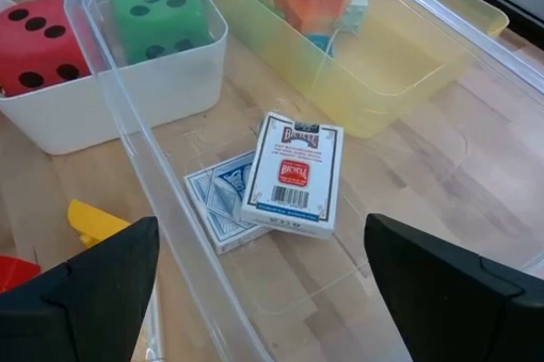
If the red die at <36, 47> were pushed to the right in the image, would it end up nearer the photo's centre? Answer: yes
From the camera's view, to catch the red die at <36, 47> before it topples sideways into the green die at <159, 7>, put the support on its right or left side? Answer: right
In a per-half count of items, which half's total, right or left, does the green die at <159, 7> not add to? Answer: right
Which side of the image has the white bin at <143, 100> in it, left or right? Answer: left
